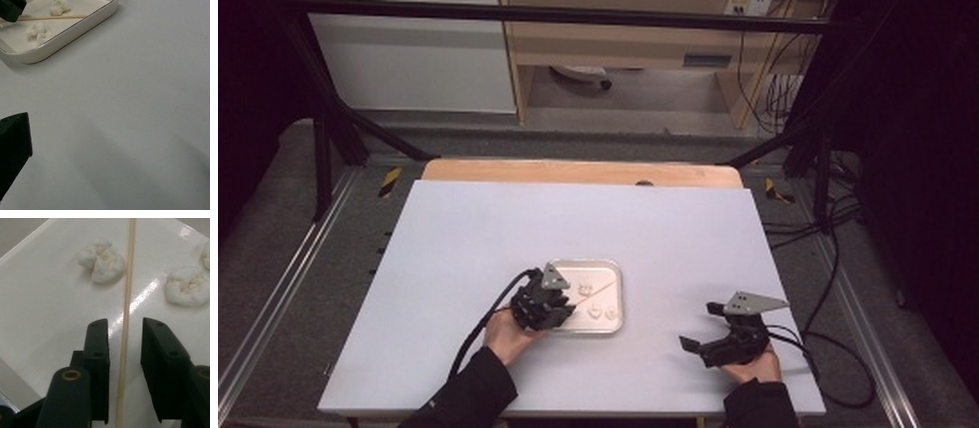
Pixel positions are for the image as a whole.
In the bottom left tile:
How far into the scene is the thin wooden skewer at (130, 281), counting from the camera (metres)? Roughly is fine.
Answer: Somewhere near 0.13m.
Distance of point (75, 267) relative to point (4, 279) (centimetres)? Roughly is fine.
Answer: 4cm
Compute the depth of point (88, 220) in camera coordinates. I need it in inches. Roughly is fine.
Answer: I'd estimate 6in.
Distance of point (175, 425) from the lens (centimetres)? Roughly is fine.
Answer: 11cm or so.
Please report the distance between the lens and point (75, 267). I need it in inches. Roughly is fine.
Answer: 5in.
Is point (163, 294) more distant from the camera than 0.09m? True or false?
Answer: True
